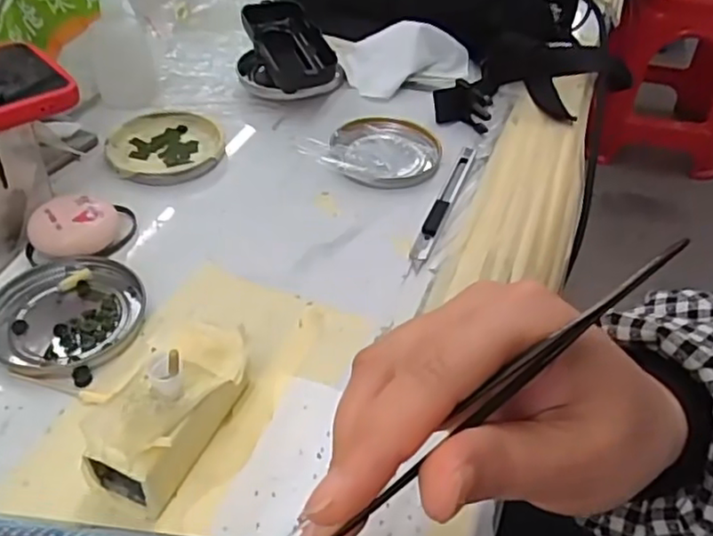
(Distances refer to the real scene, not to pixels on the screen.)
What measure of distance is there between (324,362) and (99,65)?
12.50 inches

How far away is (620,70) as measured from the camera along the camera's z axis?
1.697 feet

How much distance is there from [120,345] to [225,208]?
0.125 m

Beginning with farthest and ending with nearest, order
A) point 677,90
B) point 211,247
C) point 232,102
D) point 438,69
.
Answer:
point 677,90
point 438,69
point 232,102
point 211,247

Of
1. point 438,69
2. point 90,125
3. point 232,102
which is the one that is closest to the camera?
point 90,125

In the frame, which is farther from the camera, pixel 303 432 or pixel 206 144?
pixel 206 144

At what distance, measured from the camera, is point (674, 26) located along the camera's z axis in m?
1.663

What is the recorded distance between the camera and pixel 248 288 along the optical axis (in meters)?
0.365

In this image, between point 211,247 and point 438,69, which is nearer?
point 211,247

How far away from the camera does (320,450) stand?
11.58 inches

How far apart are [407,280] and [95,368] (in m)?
0.176

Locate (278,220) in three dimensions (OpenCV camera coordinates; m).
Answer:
(-0.050, -0.031, 0.416)

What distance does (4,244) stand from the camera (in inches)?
14.70

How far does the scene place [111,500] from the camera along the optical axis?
0.272 metres

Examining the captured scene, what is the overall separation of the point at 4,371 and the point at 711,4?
189.9cm

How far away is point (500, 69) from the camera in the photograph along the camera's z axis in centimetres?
52.6

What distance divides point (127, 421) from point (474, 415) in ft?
0.519

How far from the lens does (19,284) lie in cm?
35.5

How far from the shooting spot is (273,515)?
27.1cm

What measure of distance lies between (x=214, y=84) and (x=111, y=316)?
0.265 meters

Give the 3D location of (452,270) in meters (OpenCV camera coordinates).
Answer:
(0.057, 0.001, 0.381)

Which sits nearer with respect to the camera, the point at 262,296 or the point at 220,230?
the point at 262,296

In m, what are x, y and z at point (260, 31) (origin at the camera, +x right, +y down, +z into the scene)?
(-0.082, -0.201, 0.549)
